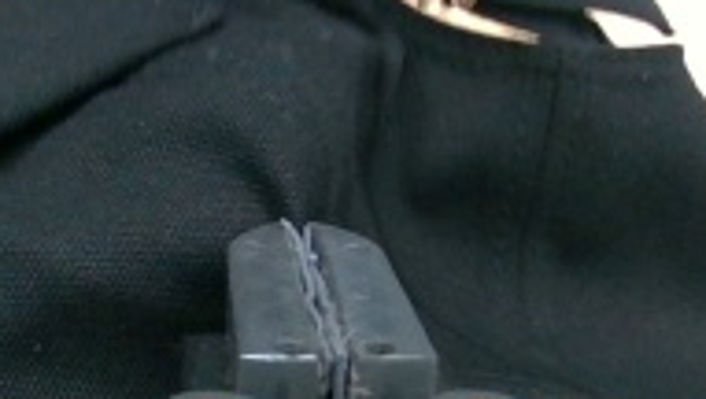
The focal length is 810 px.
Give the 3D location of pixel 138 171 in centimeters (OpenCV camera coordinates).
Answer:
(-3.2, -0.4, 11.8)

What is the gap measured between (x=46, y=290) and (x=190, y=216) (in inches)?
0.93

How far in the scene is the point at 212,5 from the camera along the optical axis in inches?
5.68

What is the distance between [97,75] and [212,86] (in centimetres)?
1.9

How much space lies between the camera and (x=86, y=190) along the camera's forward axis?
0.113 metres

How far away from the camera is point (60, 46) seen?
0.126 metres

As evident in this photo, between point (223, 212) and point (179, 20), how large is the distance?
40 mm

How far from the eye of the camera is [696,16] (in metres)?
0.450

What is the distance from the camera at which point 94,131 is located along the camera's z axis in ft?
0.398

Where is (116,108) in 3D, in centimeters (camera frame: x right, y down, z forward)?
(-3.8, -1.5, 12.5)

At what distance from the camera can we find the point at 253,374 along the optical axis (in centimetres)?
7.7

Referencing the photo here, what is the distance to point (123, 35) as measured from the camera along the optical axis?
13.1cm

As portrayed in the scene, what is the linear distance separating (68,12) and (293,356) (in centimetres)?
8.6

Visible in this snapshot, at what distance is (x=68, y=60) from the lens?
123 mm

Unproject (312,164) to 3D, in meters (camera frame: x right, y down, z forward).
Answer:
(-0.007, -0.006, 0.139)

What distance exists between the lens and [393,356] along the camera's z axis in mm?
78

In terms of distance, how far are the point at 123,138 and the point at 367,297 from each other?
5.2cm
